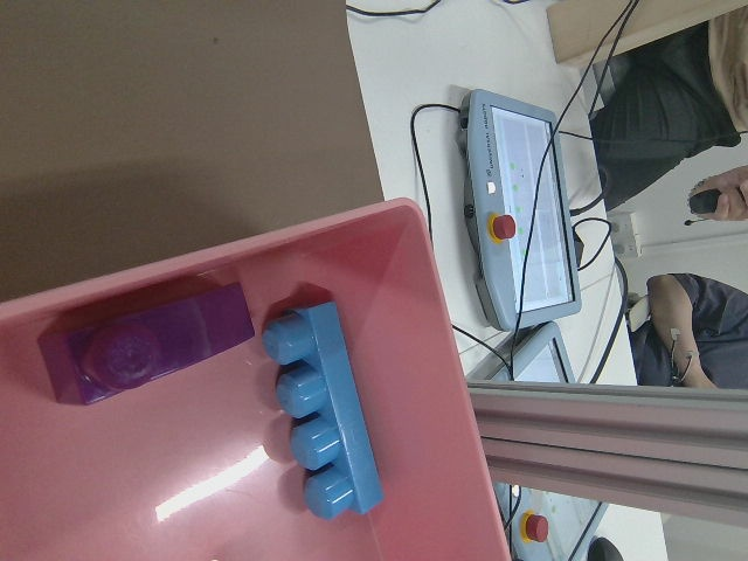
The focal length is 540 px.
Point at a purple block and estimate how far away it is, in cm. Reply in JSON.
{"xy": [97, 361], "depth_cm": 20.6}
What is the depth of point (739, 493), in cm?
26.5
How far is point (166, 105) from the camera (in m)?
0.295
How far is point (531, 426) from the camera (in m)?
0.333
